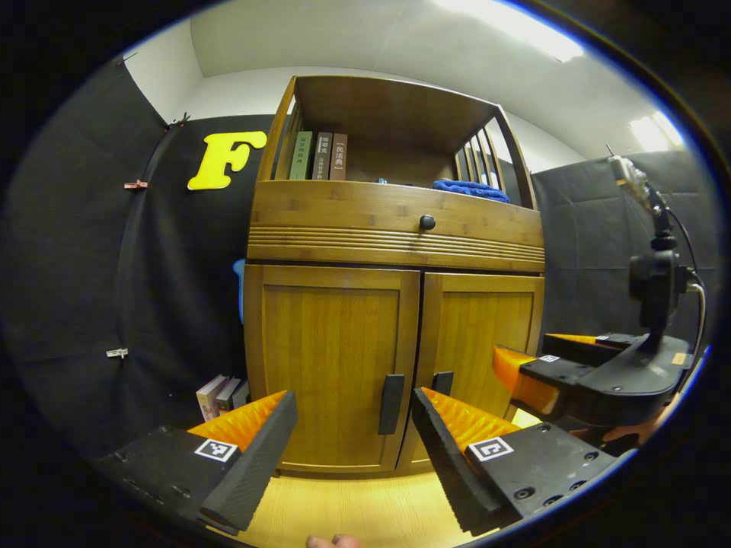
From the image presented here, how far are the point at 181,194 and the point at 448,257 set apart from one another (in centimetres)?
93.1

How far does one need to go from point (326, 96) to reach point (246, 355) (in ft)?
2.53

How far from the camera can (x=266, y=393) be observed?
0.36 m

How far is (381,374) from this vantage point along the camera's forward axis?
1.286 ft

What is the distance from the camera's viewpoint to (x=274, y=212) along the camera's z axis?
0.37m

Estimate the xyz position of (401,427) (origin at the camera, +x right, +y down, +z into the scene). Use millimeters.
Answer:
(78, 347, 394)

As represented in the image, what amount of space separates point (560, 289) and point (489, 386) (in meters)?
0.95

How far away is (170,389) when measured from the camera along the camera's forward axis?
64.4 cm

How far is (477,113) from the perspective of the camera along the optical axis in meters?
0.54

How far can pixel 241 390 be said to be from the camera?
0.50 meters

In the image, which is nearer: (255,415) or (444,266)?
(255,415)

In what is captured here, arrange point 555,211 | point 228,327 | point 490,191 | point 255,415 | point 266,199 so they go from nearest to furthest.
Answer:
point 255,415 < point 266,199 < point 490,191 < point 228,327 < point 555,211

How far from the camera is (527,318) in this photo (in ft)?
1.41

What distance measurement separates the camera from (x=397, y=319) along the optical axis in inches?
15.60

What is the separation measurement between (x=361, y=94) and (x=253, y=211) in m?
0.53

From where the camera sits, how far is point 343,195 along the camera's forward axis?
391mm

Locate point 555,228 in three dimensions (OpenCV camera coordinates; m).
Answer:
(1.034, -0.282, 1.004)

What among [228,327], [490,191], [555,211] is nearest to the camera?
[490,191]

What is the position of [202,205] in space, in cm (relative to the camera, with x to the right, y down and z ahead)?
(-58.6, -29.0, 71.1)

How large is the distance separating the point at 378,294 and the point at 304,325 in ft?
0.44

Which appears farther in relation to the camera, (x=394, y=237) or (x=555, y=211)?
(x=555, y=211)

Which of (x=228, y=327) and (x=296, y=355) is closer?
(x=296, y=355)

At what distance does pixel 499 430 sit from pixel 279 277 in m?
0.36
